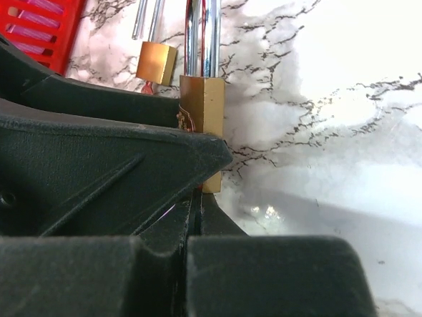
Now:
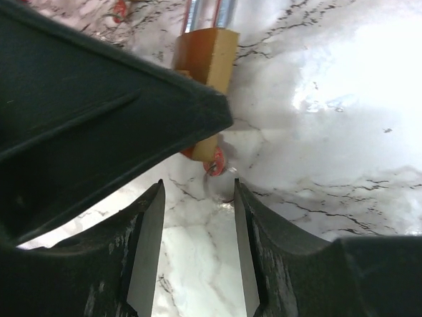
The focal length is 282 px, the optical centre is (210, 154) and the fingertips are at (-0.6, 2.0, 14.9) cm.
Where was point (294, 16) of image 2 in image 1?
[301, 134]
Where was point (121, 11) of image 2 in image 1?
[148, 93]
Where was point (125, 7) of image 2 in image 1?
[151, 90]
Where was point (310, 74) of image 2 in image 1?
[312, 191]
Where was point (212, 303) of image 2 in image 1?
out of view
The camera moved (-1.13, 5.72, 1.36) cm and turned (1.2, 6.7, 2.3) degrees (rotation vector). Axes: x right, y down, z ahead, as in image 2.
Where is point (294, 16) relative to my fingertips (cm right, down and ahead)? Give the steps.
Match in image 1: (301, 134)
Lens distortion: small
With the camera's turn undone = (301, 134) rotated by (-1.2, -6.7, -2.3) degrees = (265, 138)
Parallax in y = 138 - 16 = 122 px
Pixels from centre = 138 - 154 = -16 px
Depth = (focal length * move down - pixels from centre * move ahead) / parallax = (282 * 5.72 - (-16) * 1.36) / 122 = (1613.04 - (-21.76)) / 122 = 1634.8 / 122 = 13.4 cm
Right of the camera = (x - centre x) * depth / focal length = (294 - 210) * 13.4 / 282 = 4.0 cm
Down from the camera = (y - centre y) * depth / focal length = (16 - 154) * 13.4 / 282 = -6.6 cm
Offset = (right, down, depth) - fingertips = (4.0, -6.6, 13.4) - (-0.6, 2.0, 14.9) = (4.6, -8.6, -1.5) cm
If I closed now, would that point be between the fingertips? no
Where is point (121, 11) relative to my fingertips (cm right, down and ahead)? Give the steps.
Match in image 1: (148, 93)
Lens distortion: small
With the camera's turn undone = (148, 93) rotated by (-1.2, -6.7, -2.3) degrees = (110, 100)
Parallax in y = 100 - 11 = 89 px
Pixels from centre = 100 - 154 = -54 px
Depth = (focal length * move down - pixels from centre * move ahead) / parallax = (282 * 5.72 - (-54) * 1.36) / 89 = (1613.04 - (-73.44)) / 89 = 1686.48 / 89 = 18.9 cm
Right of the camera = (x - centre x) * depth / focal length = (121 - 210) * 18.9 / 282 = -6.0 cm
Down from the camera = (y - centre y) * depth / focal length = (11 - 154) * 18.9 / 282 = -9.6 cm
Offset = (right, down, depth) - fingertips = (-6.0, -9.6, 18.9) - (-0.6, 2.0, 14.9) = (-5.4, -11.6, 4.0) cm
If I closed now, would that point be between the fingertips? no
